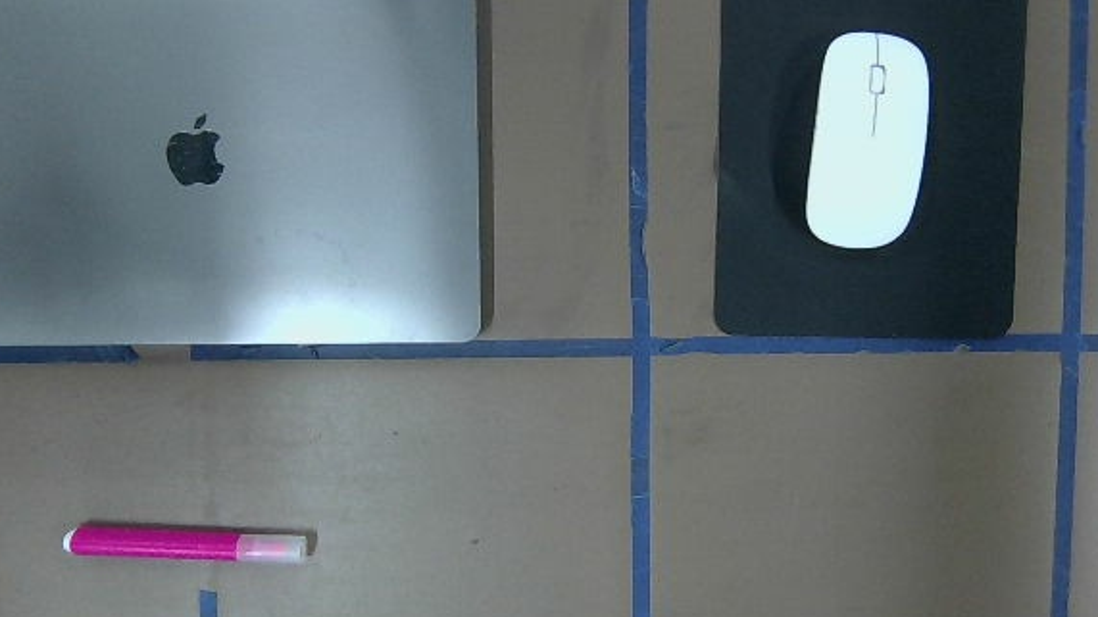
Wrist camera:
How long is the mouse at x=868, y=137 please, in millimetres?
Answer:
About 111 millimetres.
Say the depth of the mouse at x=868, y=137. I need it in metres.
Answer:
The camera is 0.466 metres from the mouse at x=868, y=137.
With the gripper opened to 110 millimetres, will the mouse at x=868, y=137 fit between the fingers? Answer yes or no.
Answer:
Yes
